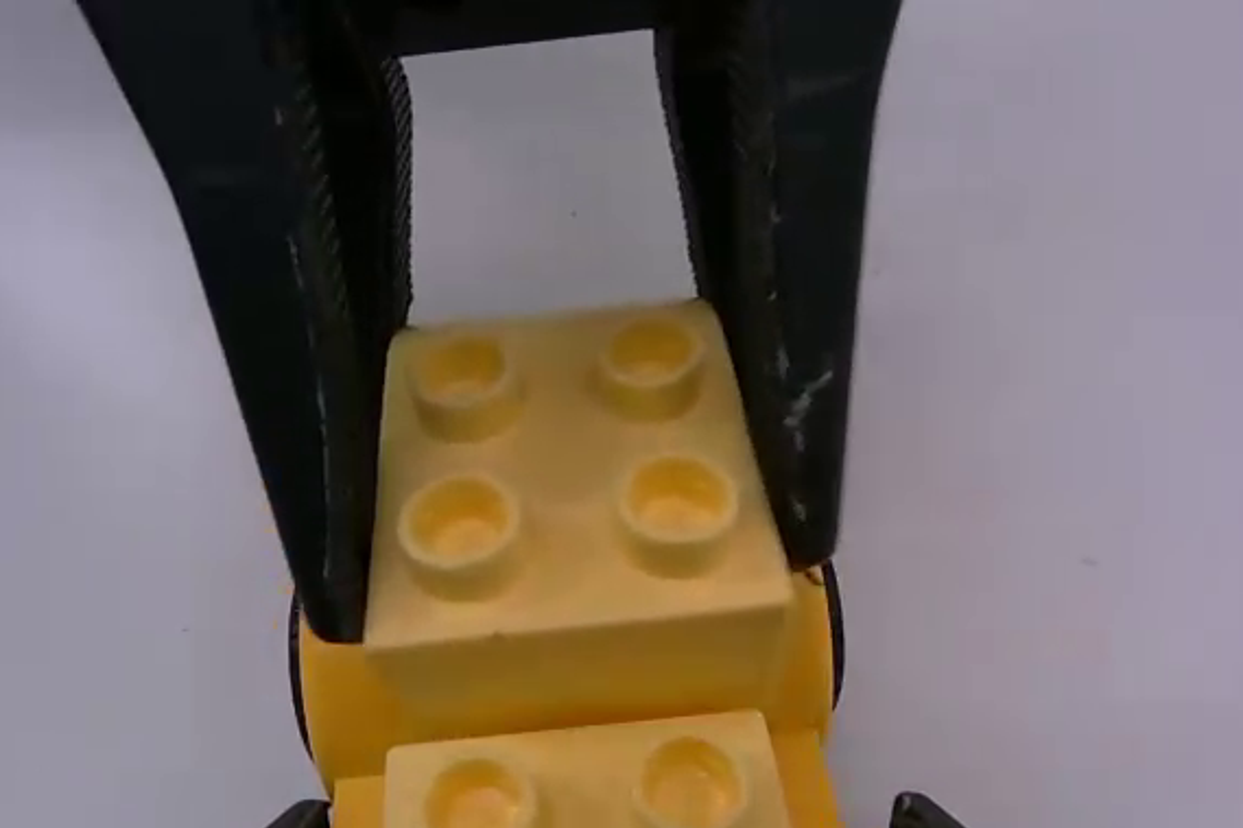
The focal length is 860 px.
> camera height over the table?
107 mm.
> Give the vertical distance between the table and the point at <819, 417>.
59 mm.
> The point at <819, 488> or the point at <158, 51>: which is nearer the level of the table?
The point at <819, 488>.
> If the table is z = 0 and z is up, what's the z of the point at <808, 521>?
52 mm.
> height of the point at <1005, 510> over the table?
0 mm.
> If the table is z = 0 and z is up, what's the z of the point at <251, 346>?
67 mm.
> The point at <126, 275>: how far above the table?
0 mm.
